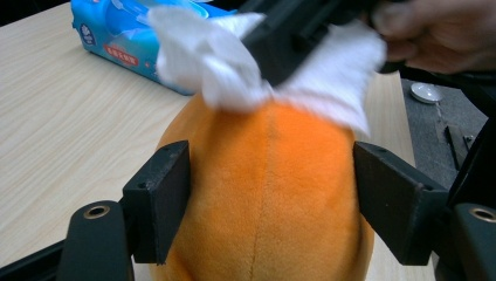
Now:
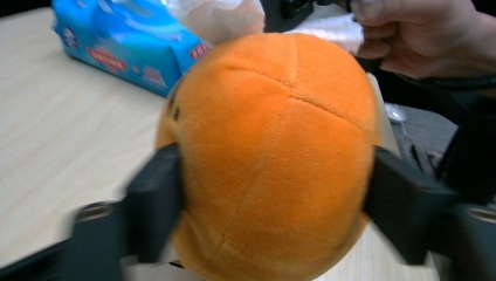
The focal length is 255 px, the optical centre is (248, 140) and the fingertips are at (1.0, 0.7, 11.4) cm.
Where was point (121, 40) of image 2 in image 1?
[132, 37]
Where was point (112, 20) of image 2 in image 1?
[124, 17]
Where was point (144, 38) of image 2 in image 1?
[154, 35]
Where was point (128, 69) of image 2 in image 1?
[140, 65]
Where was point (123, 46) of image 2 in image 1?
[134, 43]
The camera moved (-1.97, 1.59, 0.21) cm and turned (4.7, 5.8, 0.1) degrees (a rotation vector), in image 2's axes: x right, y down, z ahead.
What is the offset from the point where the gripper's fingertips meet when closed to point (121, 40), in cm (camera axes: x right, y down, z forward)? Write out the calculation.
Same point in image 1: (132, 37)
Lens distortion: small
Corrected for the turn = (132, 37) rotated by (-4.7, -5.8, -0.1) degrees = (103, 56)
Shift in x = 103 − 121 = -18 px
Pixels from centre = 103 − 248 = -145 px
Depth = (focal length × move right − pixels from centre × move ahead) ÷ shift = (255 × (-1.97) − (-145) × 0.21) ÷ (-18) = (-502.35 − (-30.45)) ÷ (-18) = -471.9 ÷ (-18) = 26.2 cm
Right of the camera ≈ -13.2 cm
Down from the camera ≈ -10.4 cm
From the fingertips = (right, down, depth) − fingertips = (-13.2, -10.4, 26.2) − (1.0, 0.7, 11.4) = (-14.2, -11.1, 14.8) cm
If I closed now, would that point be between the fingertips? no
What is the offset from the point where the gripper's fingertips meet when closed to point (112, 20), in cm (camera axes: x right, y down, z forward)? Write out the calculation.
Same point in image 1: (124, 17)
Lens distortion: small
Corrected for the turn = (124, 17) rotated by (-4.7, -5.8, -0.1) degrees = (95, 36)
Shift in x = 95 − 112 = -17 px
Pixels from centre = 95 − 248 = -153 px
Depth = (focal length × move right − pixels from centre × move ahead) ÷ shift = (255 × (-1.97) − (-153) × 0.21) ÷ (-17) = (-502.35 − (-32.13)) ÷ (-17) = -470.22 ÷ (-17) = 27.7 cm
Right of the camera ≈ -14.9 cm
Down from the camera ≈ -13.2 cm
From the fingertips = (right, down, depth) − fingertips = (-14.9, -13.2, 27.7) − (1.0, 0.7, 11.4) = (-15.9, -13.9, 16.3) cm
If I closed now, would that point be between the fingertips? no
